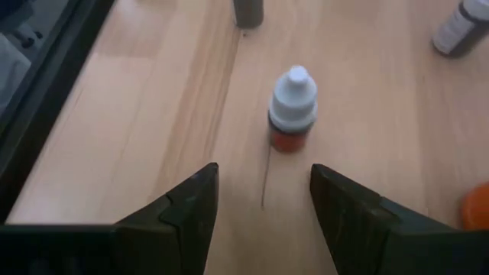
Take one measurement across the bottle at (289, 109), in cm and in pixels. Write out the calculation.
True size ≈ 1.7 cm
Opposite edges: (269, 109), (316, 109)
Size in pixels = 316 − 269 = 47 px
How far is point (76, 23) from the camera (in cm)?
15.4
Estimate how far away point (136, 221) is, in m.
0.059
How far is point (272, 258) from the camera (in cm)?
9.6
